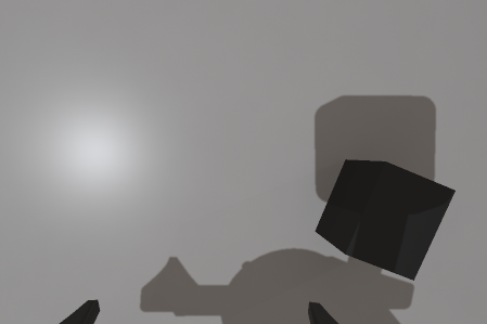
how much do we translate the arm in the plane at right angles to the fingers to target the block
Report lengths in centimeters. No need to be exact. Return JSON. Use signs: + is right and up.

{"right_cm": 6, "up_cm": 2}

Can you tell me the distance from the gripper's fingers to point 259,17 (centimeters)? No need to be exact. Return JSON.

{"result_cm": 13}

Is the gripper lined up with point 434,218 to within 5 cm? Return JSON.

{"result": false}

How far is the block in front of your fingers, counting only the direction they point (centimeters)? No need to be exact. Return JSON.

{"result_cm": 3}

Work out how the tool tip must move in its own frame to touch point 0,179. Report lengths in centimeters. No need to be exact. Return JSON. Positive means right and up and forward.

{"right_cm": -10, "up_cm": 2, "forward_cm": 6}

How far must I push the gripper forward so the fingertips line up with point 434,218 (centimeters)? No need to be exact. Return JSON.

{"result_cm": 3}

